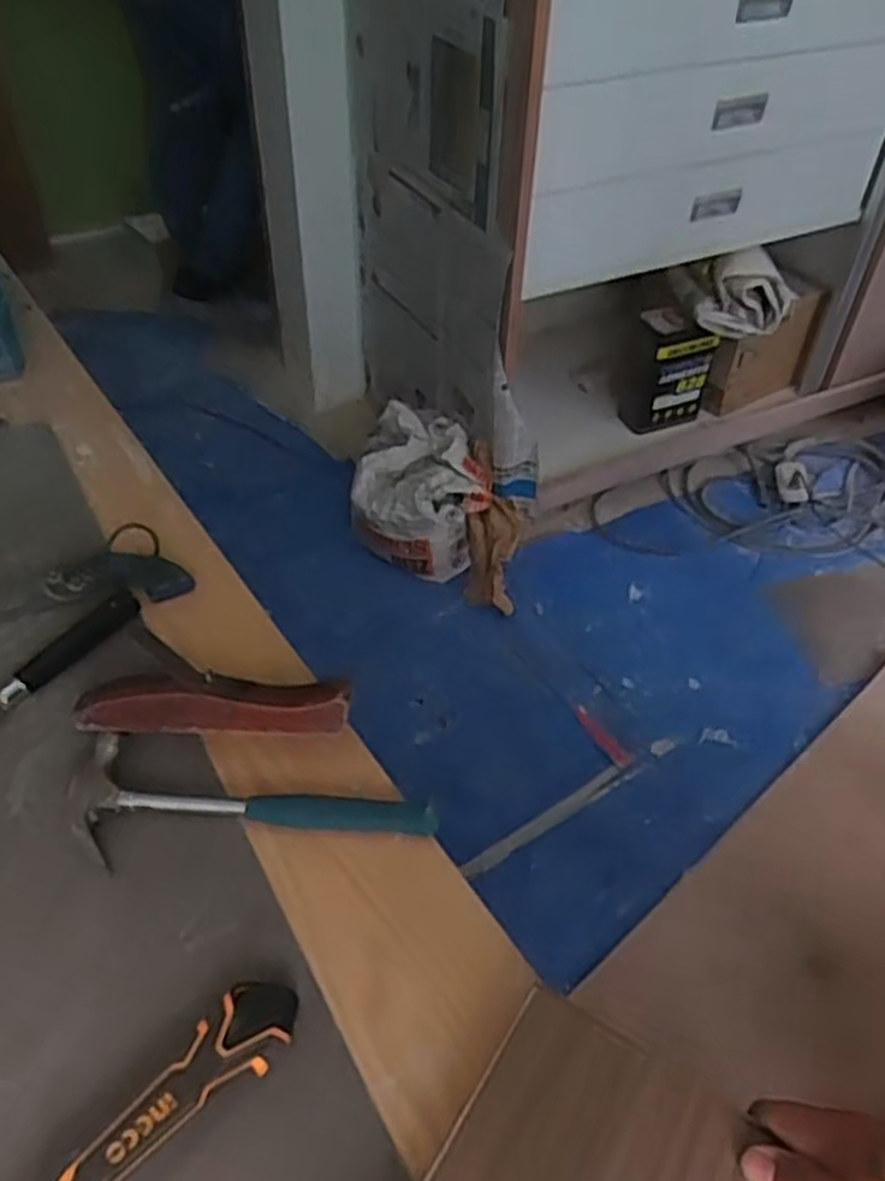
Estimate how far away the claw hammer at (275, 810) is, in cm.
58.1
